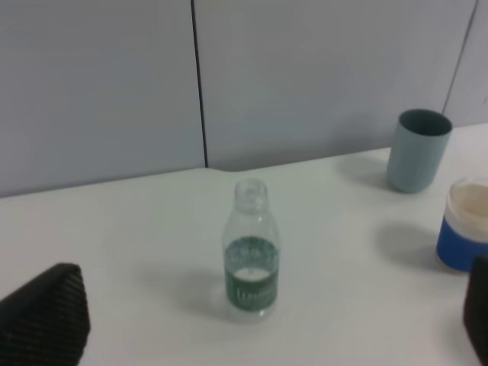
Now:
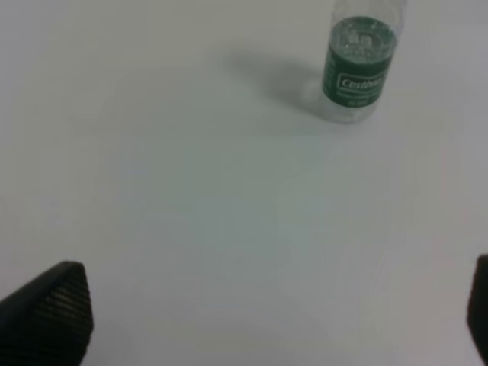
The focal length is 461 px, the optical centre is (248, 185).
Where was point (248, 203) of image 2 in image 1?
out of view
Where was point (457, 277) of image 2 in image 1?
out of view
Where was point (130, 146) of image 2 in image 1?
out of view
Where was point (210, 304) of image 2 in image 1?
out of view
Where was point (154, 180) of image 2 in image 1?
out of view
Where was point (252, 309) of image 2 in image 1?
out of view
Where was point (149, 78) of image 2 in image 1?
hidden
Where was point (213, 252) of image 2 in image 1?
out of view
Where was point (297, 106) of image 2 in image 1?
[206, 312]
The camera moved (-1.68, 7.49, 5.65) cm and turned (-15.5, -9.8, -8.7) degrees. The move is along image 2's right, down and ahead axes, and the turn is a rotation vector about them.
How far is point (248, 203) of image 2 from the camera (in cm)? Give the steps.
In image 1: out of view, so can't triangulate
Depth by eye: about 39.5 cm
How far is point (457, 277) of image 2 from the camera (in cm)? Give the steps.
In image 1: out of view, so can't triangulate
Depth by eye: about 35.3 cm
